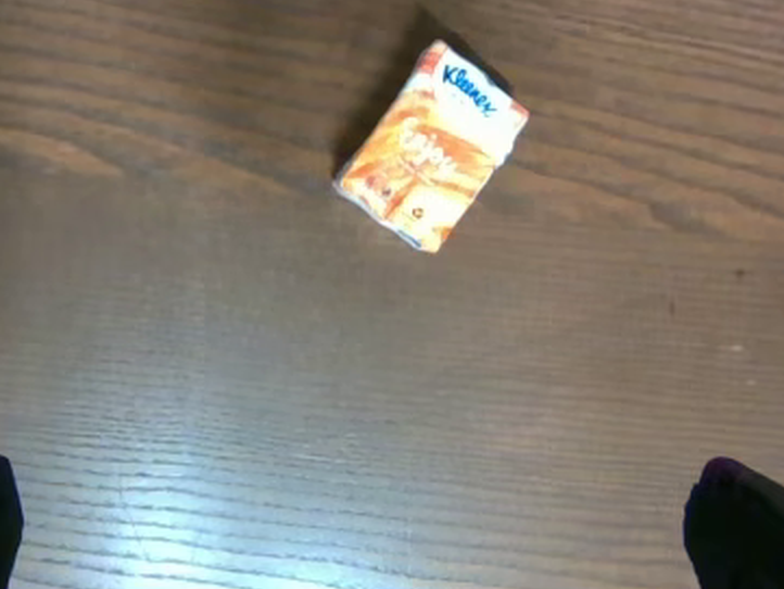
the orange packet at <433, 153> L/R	Right
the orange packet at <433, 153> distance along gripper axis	8 in
